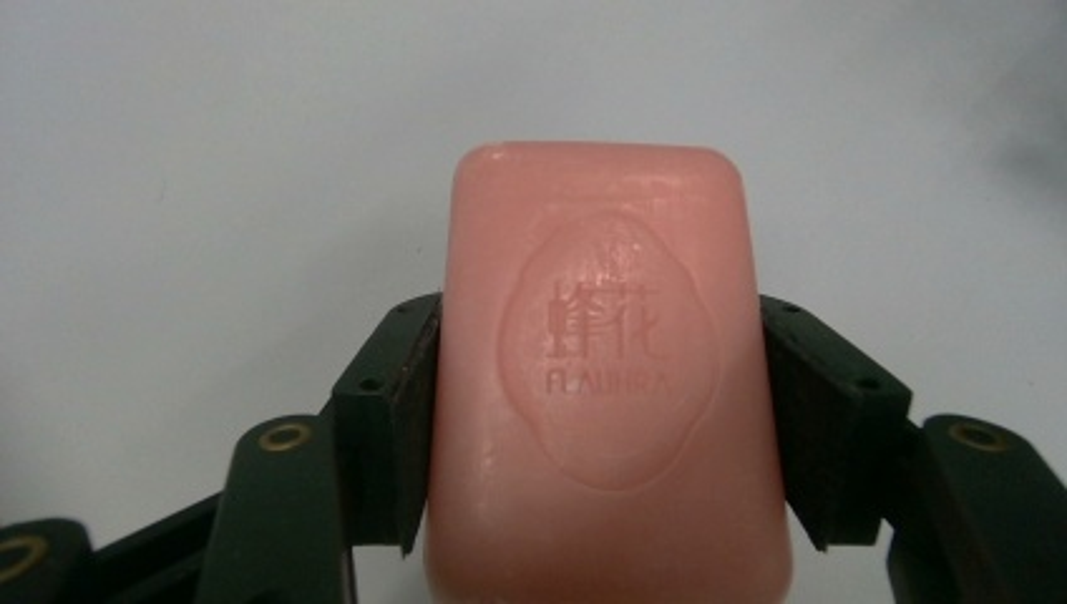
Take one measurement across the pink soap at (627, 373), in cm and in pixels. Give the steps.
Physical span ≈ 4.8 cm
Endpoints: (439, 373), (766, 373)
Span in pixels = 766 - 439 = 327 px
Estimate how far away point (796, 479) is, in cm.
7.8
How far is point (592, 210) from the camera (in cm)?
8.1
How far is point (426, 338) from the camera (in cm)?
8.1
